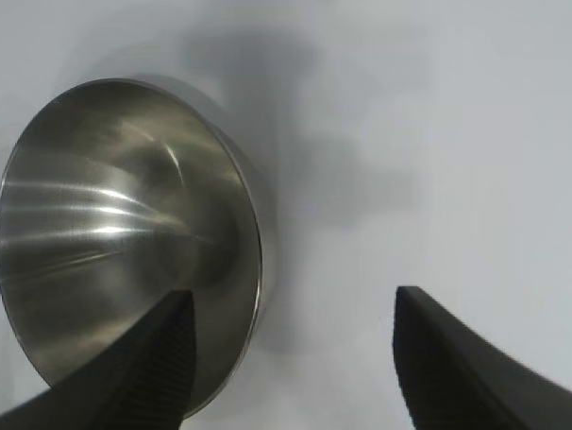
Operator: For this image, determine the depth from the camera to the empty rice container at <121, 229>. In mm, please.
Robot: 345 millimeters
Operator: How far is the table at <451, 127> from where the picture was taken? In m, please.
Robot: 0.284 meters
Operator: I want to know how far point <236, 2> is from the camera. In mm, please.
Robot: 331 millimeters
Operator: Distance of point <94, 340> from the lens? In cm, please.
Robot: 31.5 centimeters
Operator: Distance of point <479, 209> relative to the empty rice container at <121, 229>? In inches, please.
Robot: 9.3 inches
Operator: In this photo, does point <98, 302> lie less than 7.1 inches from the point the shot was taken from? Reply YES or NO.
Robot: NO
